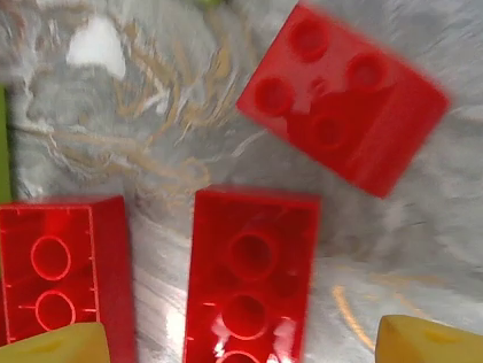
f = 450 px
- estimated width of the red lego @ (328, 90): 31 mm
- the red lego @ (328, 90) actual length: 46 mm
